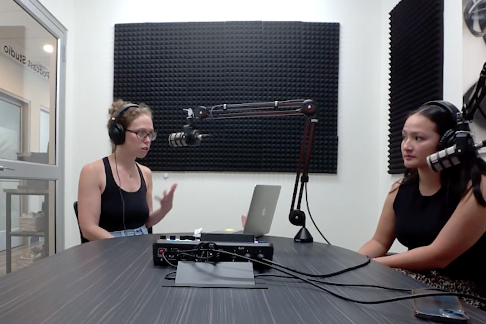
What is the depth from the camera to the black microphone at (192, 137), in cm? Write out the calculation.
Edge pixels: (168, 138), (211, 135)
Actual size across the line of sight ~ 18.4 cm
Size in the image = sqrt((211 - 168)**2 + (138 - 135)**2) = 43 px
Focal length ~ 400 px
Distance from the camera = focal length * actual size / size in the image = 400 * 18.4 / 43 = 171.2 cm
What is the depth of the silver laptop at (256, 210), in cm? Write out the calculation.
Edge pixels: (223, 233), (280, 186)
Actual size across the line of sight ~ 32.7 cm
Size in the image = sqrt((280 - 223)**2 + (233 - 186)**2) = 74 px
Distance from the camera = focal length * actual size / size in the image = 400 * 32.7 / 74 = 176.8 cm
